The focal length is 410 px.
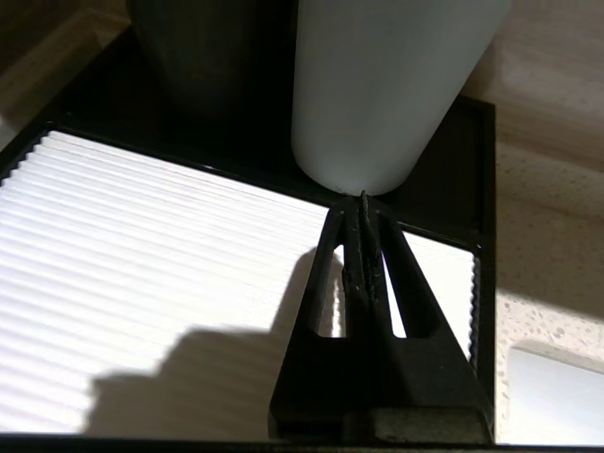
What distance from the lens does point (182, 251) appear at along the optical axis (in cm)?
15.8

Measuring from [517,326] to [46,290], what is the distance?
23.4 centimetres

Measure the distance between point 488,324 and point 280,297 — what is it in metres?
0.083

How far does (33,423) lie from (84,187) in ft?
0.291

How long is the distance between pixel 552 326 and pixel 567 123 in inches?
4.89

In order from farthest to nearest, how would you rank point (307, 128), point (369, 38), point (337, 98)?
1. point (307, 128)
2. point (337, 98)
3. point (369, 38)

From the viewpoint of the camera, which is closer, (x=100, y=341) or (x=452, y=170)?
(x=100, y=341)

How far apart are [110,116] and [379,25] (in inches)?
5.25

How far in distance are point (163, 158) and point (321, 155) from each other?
0.070 metres

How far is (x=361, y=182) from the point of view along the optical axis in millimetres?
176

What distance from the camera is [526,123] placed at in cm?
24.9

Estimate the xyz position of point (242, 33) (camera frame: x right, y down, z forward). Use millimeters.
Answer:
(-23, -76, 161)

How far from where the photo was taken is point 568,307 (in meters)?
0.239

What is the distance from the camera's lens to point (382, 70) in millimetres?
131

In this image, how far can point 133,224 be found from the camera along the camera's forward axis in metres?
0.163

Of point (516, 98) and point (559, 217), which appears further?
point (559, 217)

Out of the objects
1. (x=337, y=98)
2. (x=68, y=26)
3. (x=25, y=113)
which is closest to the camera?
(x=337, y=98)

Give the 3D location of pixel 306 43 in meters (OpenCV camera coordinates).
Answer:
(0.002, -0.065, 0.145)

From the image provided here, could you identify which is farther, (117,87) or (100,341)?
(117,87)

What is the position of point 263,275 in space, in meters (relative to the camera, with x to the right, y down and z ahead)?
(-0.014, 0.019, 0.156)

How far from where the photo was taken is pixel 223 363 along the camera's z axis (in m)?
0.137

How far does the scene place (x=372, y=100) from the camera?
0.141 meters

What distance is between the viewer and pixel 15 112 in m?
0.228
